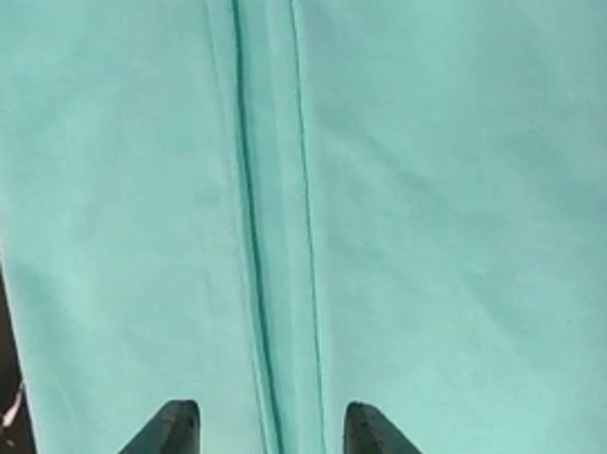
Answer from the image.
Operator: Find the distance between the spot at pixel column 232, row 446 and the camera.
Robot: 303mm.
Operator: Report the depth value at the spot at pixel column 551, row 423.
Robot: 257mm.
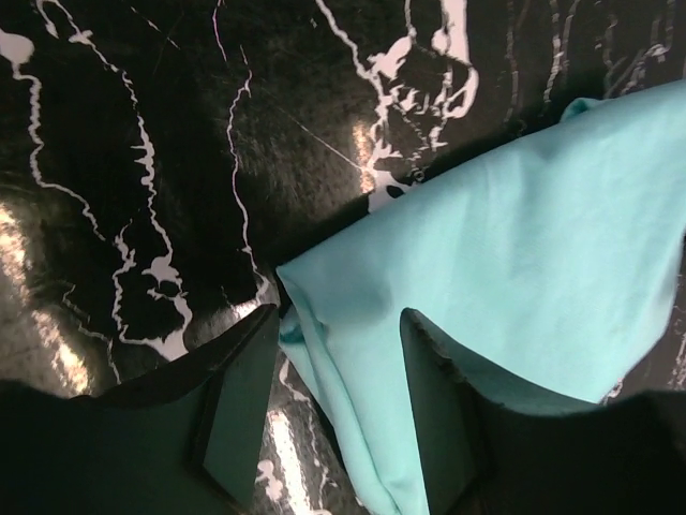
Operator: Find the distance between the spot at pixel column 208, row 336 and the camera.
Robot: 154mm.
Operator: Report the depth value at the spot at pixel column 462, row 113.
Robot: 176mm.
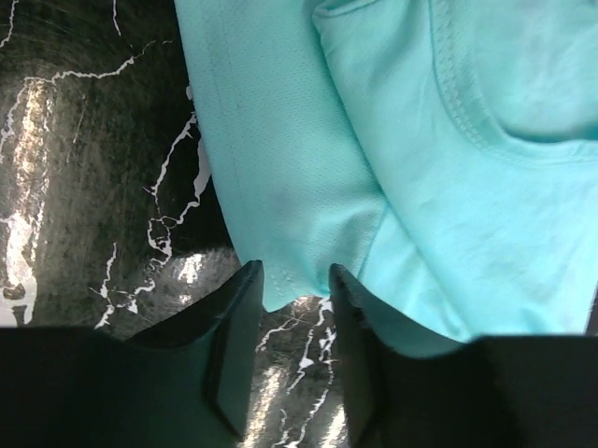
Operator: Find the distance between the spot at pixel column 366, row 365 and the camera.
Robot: 79mm.
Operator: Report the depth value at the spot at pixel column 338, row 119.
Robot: 152mm.
